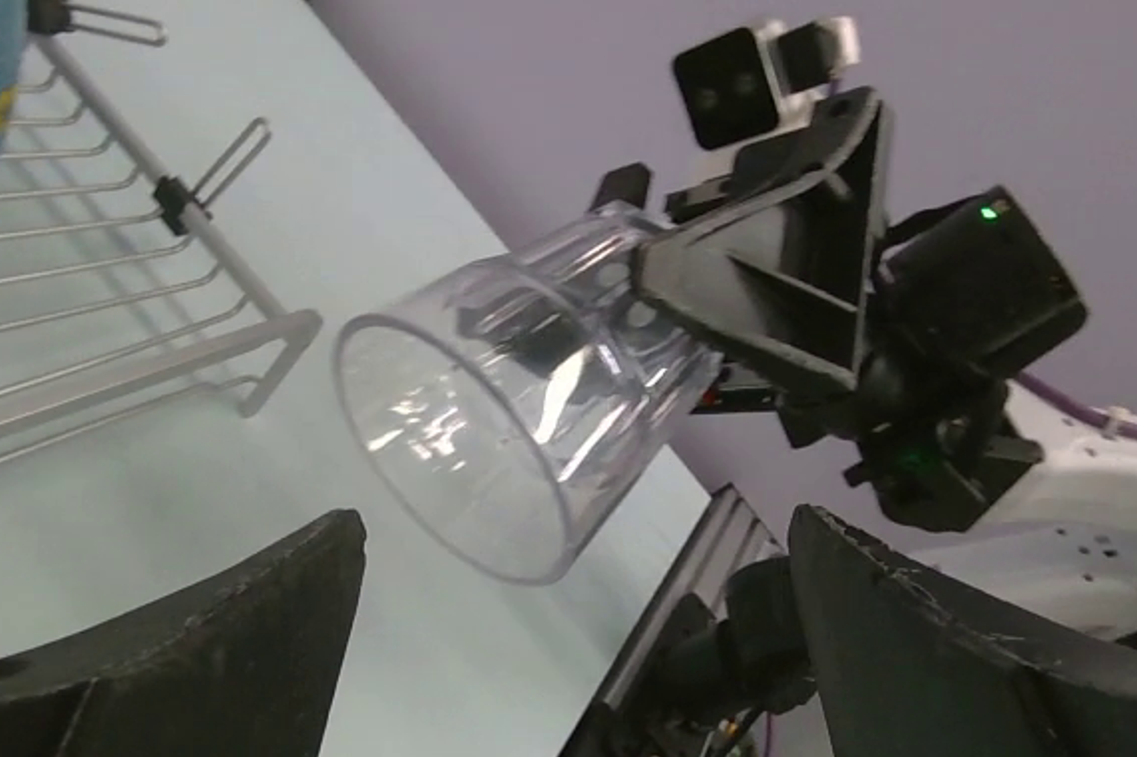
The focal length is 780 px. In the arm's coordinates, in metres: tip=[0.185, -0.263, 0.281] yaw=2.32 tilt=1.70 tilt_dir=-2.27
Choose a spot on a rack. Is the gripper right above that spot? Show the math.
Rack: pixel (112, 305)
Spot straight below the gripper: below the picture
Offset right in the picture ≈ -0.120 m
Offset up in the picture ≈ 0.272 m
Picture right, in the arm's axes = (cos(yaw), sin(yaw)) = (cos(2.32), sin(2.32)) = (-0.681, 0.732)
Picture up, in the arm's axes = (-sin(yaw), cos(yaw)) = (-0.732, -0.681)
Move = offset right × picture right + offset up × picture up = -0.120 × (-0.681, 0.732) + 0.272 × (-0.732, -0.681) = (-0.117, -0.273) m
New position = tip + move = (0.185, -0.263) + (-0.117, -0.273) = (0.068, -0.536) m
Distance to move = √((-0.117)² + (-0.273)²) = 0.297 m
Lined up (within 0.02 m)? 0.297 ≥ 0.02, so no
